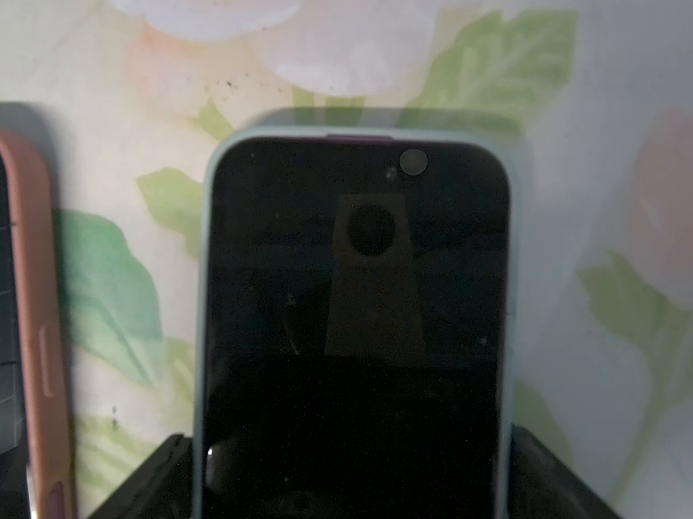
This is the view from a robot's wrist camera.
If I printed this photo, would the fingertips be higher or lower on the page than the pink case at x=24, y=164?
lower
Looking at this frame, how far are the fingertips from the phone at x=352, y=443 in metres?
0.011 metres
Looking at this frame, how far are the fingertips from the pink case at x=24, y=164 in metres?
0.105 metres
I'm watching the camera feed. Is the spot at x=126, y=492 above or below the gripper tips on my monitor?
below
